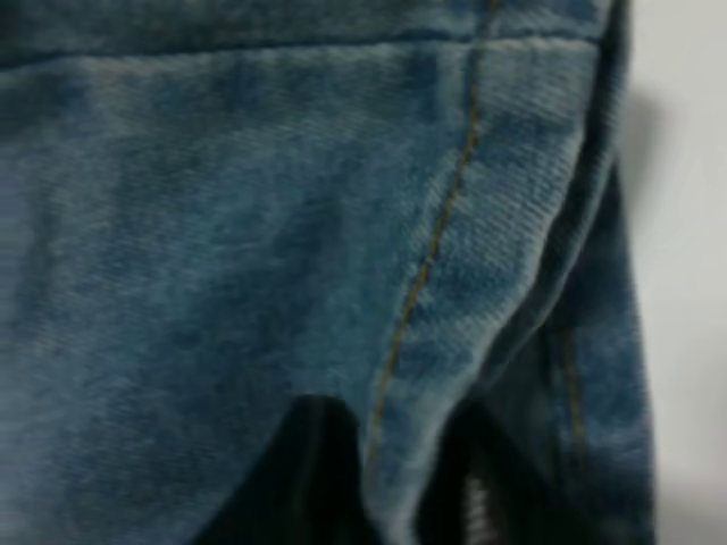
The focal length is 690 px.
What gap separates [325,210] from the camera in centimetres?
11.2

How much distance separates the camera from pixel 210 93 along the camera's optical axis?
0.112m

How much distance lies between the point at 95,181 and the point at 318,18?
1.73 inches

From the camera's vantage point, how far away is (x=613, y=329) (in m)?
0.113

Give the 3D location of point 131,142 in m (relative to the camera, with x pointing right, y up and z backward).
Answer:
(-0.038, 0.021, -0.112)

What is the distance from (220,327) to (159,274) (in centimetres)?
1.3

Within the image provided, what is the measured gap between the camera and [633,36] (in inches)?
4.35

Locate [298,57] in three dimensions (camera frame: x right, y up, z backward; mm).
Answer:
(-11, 35, -110)

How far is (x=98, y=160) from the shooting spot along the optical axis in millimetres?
112

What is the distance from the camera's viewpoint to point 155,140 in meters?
0.112

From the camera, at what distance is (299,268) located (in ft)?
0.367

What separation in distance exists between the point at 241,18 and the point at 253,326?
0.160 feet

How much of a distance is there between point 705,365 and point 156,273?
0.304 feet

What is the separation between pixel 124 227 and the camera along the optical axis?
112mm

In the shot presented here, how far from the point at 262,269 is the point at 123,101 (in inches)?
1.37

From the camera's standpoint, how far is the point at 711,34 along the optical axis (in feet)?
0.373

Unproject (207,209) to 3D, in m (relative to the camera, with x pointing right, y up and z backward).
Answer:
(-0.026, 0.010, -0.112)

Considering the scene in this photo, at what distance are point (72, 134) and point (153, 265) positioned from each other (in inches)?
0.97
